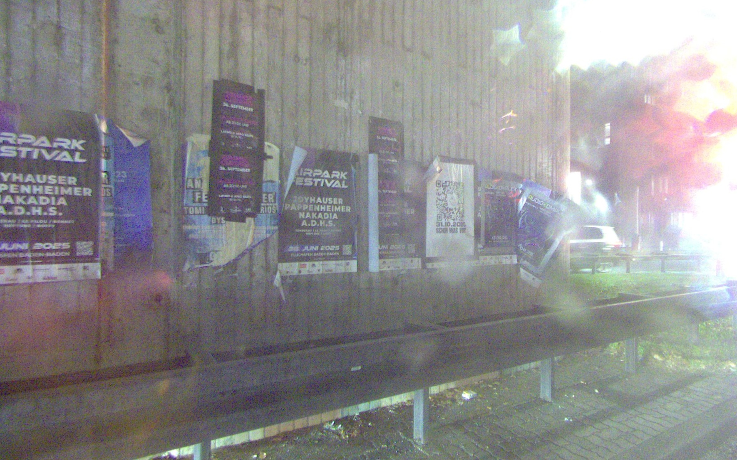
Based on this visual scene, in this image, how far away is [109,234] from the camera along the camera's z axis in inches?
87.6

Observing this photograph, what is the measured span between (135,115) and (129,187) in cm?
39

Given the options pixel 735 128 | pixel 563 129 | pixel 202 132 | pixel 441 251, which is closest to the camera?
pixel 202 132

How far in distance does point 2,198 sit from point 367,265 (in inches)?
81.3

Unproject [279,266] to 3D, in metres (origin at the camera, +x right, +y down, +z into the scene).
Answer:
(-0.59, 0.23, 2.71)

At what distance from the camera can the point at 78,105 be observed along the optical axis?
212 cm

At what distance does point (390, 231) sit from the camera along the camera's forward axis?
319 cm

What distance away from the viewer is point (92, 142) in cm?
219

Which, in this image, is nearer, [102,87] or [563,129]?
[102,87]

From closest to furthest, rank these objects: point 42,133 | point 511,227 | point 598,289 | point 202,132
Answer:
point 42,133 → point 202,132 → point 511,227 → point 598,289

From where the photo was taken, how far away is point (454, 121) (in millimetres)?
3519

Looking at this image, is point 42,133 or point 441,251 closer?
point 42,133

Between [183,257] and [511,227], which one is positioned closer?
[183,257]

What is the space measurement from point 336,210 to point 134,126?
52.5 inches

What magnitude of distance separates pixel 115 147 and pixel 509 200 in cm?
322

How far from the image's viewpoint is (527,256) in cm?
392

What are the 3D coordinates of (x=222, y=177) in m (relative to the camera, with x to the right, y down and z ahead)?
(-0.89, -0.31, 2.49)

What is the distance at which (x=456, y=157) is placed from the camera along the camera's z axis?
3465mm

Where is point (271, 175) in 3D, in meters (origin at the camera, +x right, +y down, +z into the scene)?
(-0.63, -0.35, 2.69)

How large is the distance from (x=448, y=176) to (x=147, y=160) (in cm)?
226

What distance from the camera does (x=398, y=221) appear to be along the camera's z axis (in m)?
3.20

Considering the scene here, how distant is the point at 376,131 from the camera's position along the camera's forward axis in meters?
3.12

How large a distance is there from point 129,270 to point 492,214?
2.94 metres
